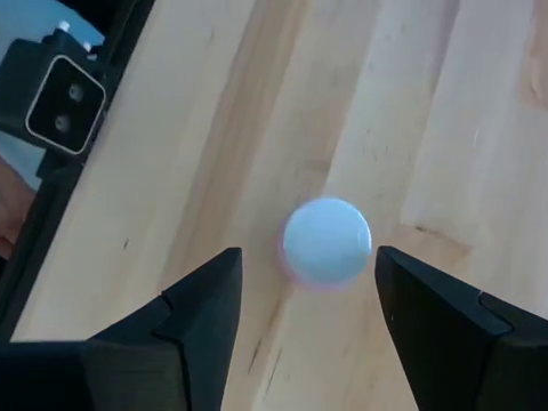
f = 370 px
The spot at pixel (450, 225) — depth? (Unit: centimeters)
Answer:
Roughly 20.8 centimeters.
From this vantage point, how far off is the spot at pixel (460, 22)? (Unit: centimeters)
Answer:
Maybe 22.7 centimeters.
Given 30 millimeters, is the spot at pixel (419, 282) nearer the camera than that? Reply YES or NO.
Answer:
NO
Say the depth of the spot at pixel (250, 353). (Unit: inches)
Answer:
It's roughly 8.0 inches from the lens.
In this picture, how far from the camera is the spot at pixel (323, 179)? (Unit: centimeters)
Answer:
I'd say 21.6 centimeters.
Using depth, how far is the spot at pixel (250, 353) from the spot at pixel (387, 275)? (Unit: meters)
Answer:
I get 0.130 meters.
